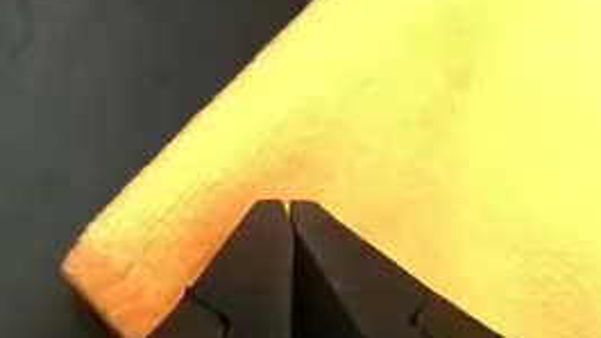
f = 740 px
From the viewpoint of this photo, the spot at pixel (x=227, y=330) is 6.8 cm away.
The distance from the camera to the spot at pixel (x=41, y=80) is 12.9 cm.
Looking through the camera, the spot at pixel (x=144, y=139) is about 13.1 cm away.
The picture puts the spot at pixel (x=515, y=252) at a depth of 13.7 cm.
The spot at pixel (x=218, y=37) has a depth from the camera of 14.1 cm.
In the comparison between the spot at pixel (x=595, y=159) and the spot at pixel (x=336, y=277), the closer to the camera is the spot at pixel (x=336, y=277).
